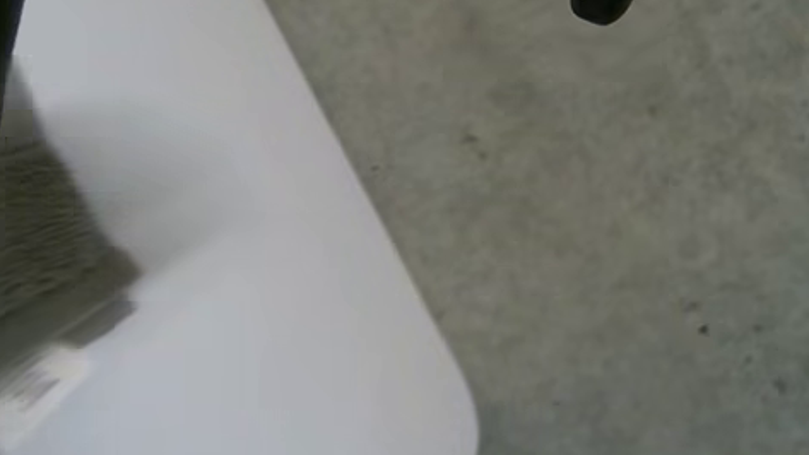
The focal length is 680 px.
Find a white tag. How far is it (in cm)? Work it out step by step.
Position in the image: (9, 407)
Endpoints: (4, 374), (40, 421)
Size in the image = √((40 - 4)² + (421 - 374)²) = 59 px
Physical size ≈ 2.0 cm
Distance = focal length · physical size / size in the image = 680 · 2.0 / 59 = 23.1 cm
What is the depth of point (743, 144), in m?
0.526
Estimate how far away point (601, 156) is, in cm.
56.0
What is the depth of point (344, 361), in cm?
44.2
